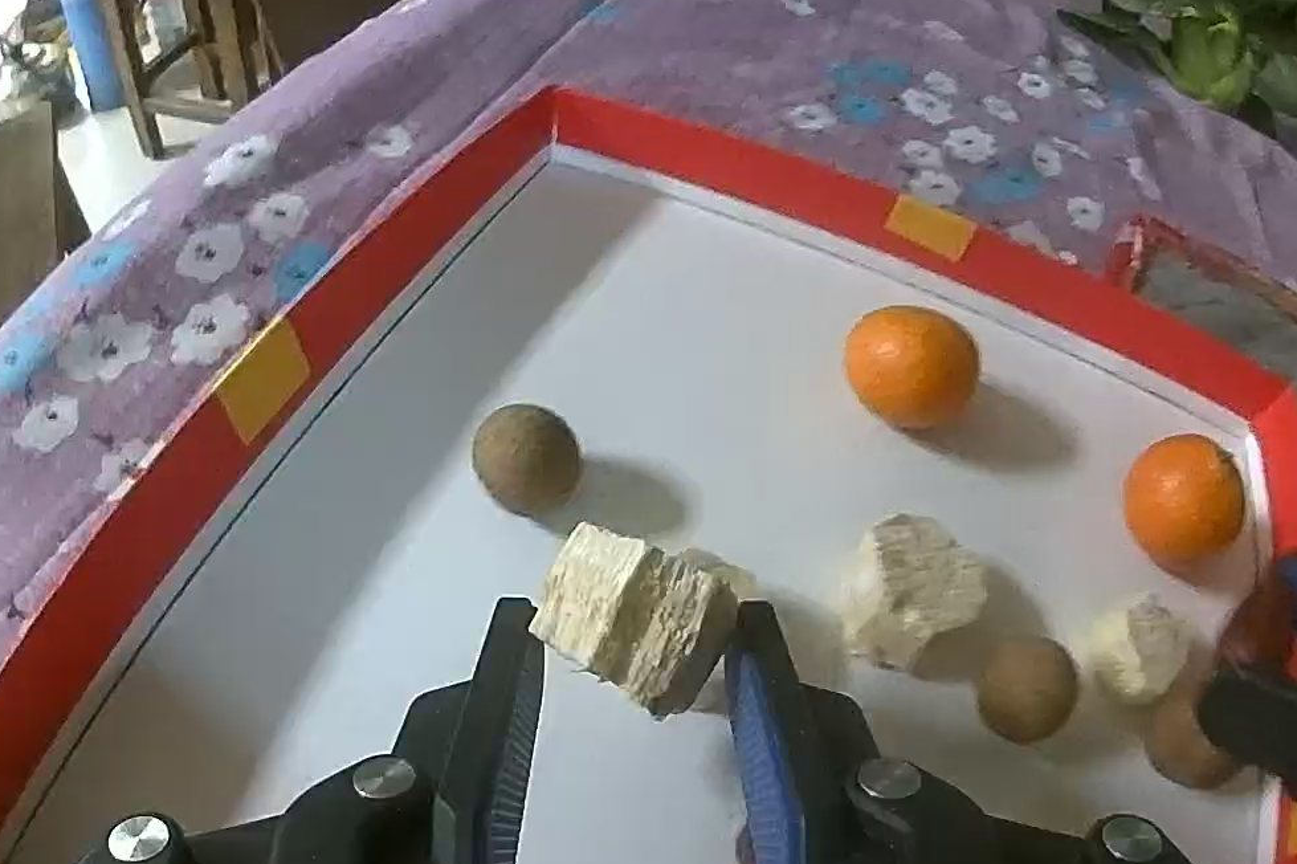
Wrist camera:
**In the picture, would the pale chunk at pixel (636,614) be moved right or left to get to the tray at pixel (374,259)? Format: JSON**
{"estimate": "left"}

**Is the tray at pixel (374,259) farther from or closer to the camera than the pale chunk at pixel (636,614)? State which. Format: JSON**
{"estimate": "farther"}

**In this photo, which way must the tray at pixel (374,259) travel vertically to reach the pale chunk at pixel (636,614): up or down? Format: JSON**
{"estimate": "down"}

